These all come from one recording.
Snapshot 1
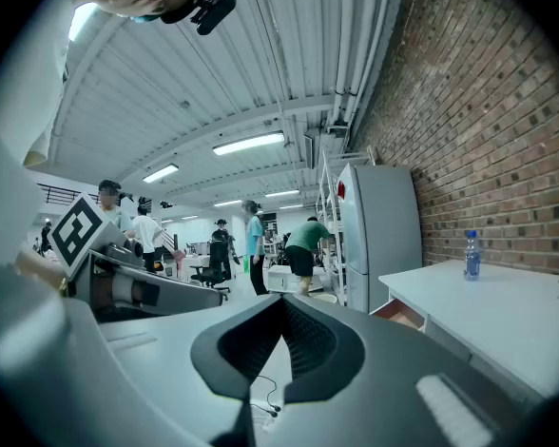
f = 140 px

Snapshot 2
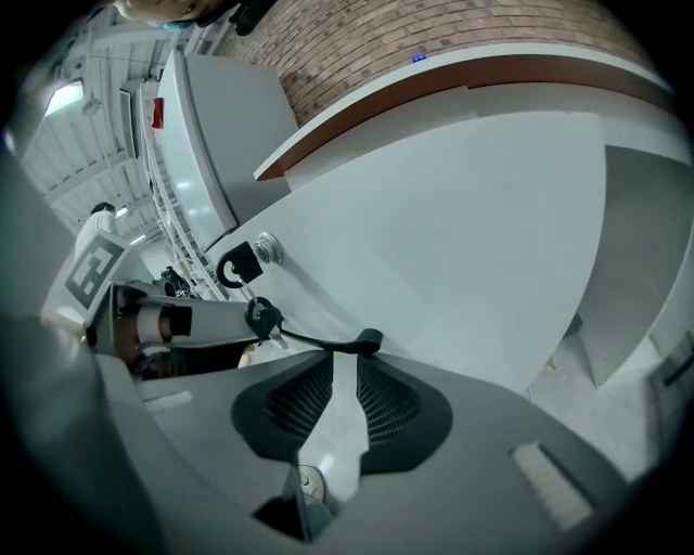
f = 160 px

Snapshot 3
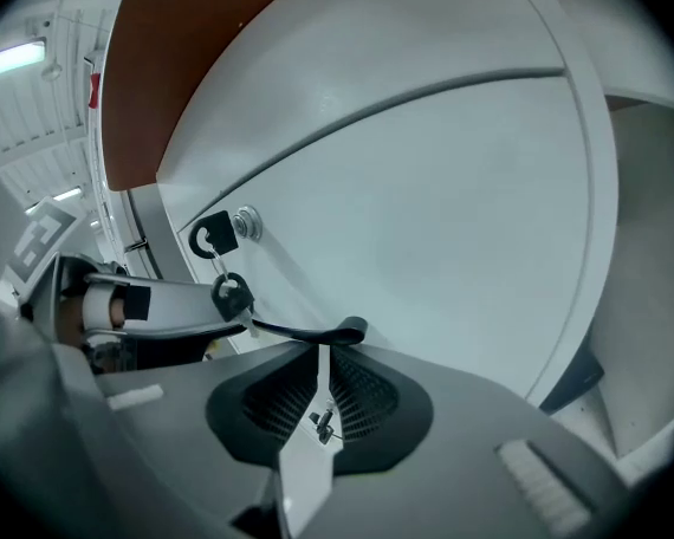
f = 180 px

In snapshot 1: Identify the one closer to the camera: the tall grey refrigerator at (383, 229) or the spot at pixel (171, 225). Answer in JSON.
{"estimate": "tall grey refrigerator at (383, 229)"}
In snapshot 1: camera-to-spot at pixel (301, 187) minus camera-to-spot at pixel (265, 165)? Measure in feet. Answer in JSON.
{"estimate_ft": 2.0}
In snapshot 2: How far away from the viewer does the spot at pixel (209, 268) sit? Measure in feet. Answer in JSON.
{"estimate_ft": 2.6}
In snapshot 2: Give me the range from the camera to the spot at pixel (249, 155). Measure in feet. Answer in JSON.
{"estimate_ft": 1.5}
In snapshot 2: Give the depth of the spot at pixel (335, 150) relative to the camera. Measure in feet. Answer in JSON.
{"estimate_ft": 0.7}
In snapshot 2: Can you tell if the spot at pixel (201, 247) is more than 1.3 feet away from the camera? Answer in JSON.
{"estimate": true}
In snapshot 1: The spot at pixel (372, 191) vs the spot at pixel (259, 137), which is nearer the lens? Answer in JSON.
{"estimate": "spot at pixel (372, 191)"}
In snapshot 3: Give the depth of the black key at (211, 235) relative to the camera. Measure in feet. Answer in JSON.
{"estimate_ft": 0.3}
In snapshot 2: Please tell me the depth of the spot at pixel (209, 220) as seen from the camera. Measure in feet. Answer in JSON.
{"estimate_ft": 1.5}
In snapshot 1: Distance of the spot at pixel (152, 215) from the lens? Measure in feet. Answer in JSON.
{"estimate_ft": 12.2}
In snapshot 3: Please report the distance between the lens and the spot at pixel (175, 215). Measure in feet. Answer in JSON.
{"estimate_ft": 0.5}
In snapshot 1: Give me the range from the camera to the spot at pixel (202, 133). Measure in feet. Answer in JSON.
{"estimate_ft": 6.3}
